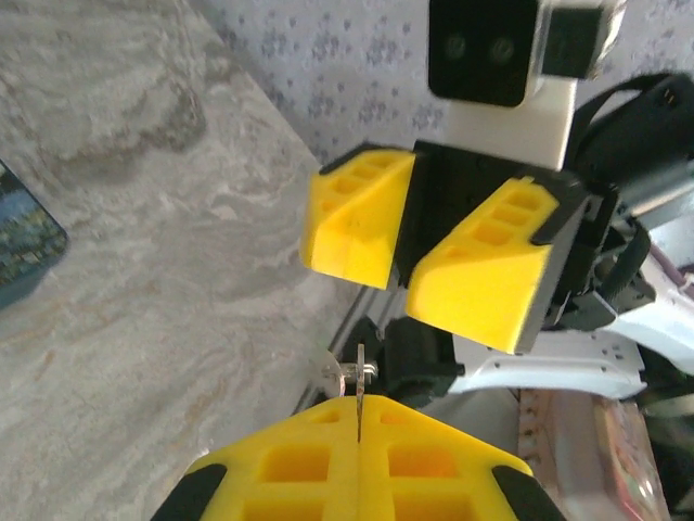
**Question:** Compare the depth of the point at 542,394 and the point at 465,150; which is closer to the camera?
A) the point at 542,394
B) the point at 465,150
**Answer:** B

**Question:** Tell me if the box @ 22,233 is nearer to the camera than 0.2 m.
A) No
B) Yes
**Answer:** A

**Question:** Taking depth into account, what's the distance between the point at 603,483 and the box @ 22,233?
A) 0.407 m
B) 0.718 m
**Answer:** B

**Question:** Which is more close to camera, the point at 457,360 or the point at 603,483?
A) the point at 603,483
B) the point at 457,360
**Answer:** B

**Question:** Find the depth of the point at 213,88.
A) 0.376 m
B) 0.562 m
**Answer:** B

**Question:** How far back from the lens is the point at 373,38?
A) 5.737 m
B) 1.286 m
C) 2.717 m
D) 0.609 m
**Answer:** D

